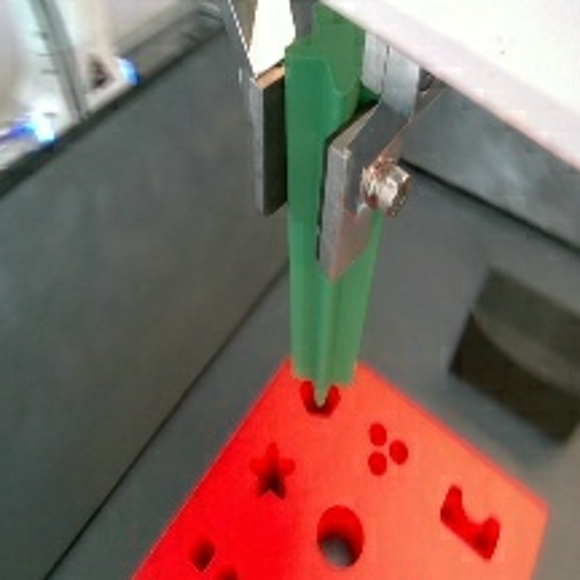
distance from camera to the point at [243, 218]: 48.7 centimetres
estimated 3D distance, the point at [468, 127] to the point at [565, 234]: 16.5 centimetres
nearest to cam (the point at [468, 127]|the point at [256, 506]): the point at [256, 506]
